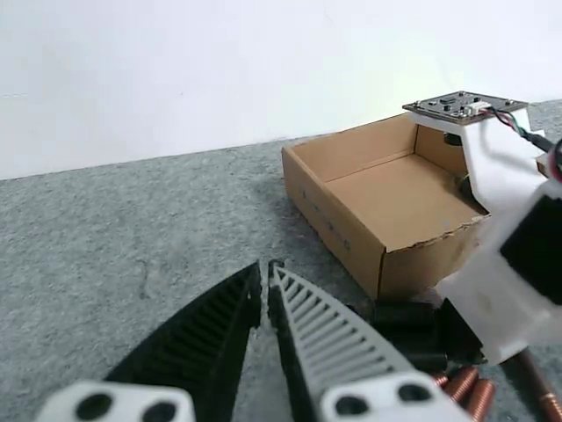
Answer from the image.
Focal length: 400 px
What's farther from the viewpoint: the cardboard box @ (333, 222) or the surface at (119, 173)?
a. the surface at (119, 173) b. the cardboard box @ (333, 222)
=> a. the surface at (119, 173)
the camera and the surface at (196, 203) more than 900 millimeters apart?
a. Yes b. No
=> b. No
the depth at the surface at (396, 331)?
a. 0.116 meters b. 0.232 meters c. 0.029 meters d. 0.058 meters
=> b. 0.232 meters
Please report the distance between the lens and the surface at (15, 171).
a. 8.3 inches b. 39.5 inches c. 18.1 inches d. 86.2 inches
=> c. 18.1 inches
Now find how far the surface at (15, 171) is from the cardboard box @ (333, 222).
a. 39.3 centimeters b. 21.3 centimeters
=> a. 39.3 centimeters
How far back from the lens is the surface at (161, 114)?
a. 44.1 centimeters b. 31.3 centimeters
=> a. 44.1 centimeters
